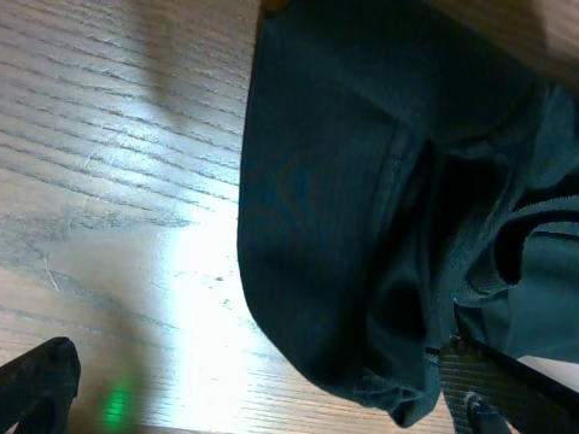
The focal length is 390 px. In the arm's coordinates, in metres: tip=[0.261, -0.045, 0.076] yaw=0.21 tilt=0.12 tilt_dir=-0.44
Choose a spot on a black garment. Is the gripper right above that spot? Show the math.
Black garment: at (443, 181)
Going straight down, the gripper lands at: (239, 194)
Gap right in the image ≈ 0.082 m
Gap up in the image ≈ 0.011 m
Image right, in the arm's axes = (cos(yaw), sin(yaw)) = (cos(0.21), sin(0.21)) = (0.978, 0.208)
Image up, in the arm's axes = (-sin(yaw), cos(yaw)) = (-0.208, 0.978)
Move = gap right · image right + gap up · image up = 0.082 · (0.978, 0.208) + 0.011 · (-0.208, 0.978) = (0.078, 0.028) m
New position = tip + move = (0.261, -0.045) + (0.078, 0.028) = (0.339, -0.017) m
Length of the move = √(0.078² + 0.028²) = 0.083 m
Lined up (within 0.02 m)? 0.083 ≥ 0.02, so no
